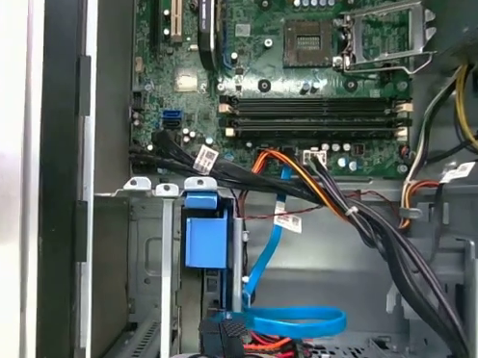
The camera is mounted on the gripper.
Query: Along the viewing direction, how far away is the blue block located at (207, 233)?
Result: 202 mm
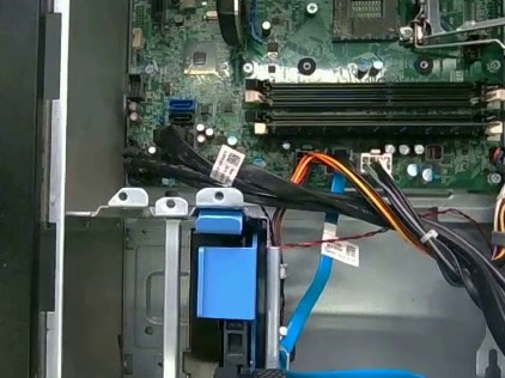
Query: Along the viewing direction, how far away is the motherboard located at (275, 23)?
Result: 315 mm
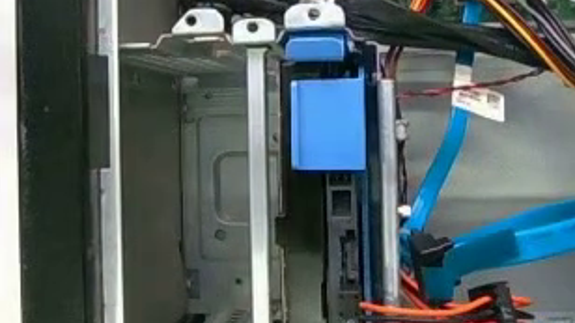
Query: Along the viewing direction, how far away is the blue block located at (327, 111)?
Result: 213 mm
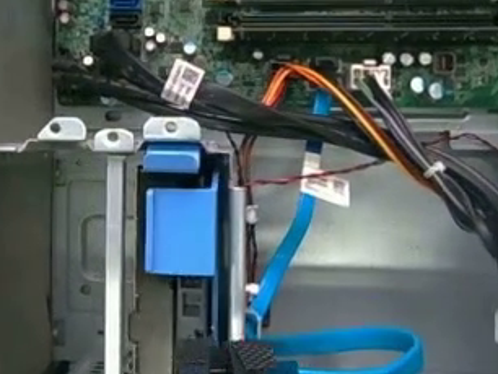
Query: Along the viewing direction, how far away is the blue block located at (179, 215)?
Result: 196 mm
